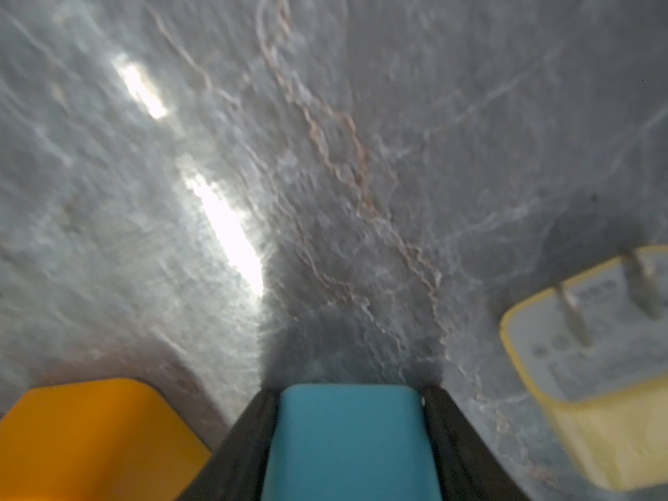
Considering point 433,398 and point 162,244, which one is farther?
point 433,398

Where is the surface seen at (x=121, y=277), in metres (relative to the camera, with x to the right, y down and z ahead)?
(-0.054, 0.006, 0.073)

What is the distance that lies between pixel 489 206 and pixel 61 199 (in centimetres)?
9.3

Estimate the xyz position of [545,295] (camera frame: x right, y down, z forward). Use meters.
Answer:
(0.055, 0.011, 0.071)

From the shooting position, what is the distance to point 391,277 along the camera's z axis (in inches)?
2.79

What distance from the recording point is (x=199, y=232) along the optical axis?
6.6 cm

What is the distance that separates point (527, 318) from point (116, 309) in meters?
0.110

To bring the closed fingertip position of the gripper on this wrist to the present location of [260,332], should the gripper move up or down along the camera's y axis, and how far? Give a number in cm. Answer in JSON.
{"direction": "up", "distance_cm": 2.7}

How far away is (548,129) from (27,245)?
11.7cm

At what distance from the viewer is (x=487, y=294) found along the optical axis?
0.073 m

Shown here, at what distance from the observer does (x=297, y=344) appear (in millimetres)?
85

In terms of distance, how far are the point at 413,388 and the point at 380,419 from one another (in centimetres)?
1.7

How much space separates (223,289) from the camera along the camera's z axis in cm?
7.4

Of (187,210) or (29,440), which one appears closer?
(187,210)

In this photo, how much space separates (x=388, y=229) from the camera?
64 millimetres

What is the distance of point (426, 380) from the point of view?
0.303 feet

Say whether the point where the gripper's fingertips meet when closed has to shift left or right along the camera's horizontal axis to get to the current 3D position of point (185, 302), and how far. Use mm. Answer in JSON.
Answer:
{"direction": "left", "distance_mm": 43}

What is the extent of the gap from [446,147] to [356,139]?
1.8 cm

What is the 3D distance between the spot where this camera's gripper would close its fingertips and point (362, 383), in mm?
10

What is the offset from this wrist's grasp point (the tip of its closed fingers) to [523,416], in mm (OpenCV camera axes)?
(67, 8, 7)

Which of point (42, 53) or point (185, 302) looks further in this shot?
point (185, 302)

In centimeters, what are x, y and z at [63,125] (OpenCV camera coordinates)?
(-5.1, -2.2, 5.5)

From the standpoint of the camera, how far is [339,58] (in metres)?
0.047

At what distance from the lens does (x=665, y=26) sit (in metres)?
0.043

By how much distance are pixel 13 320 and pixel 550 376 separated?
14.1 centimetres
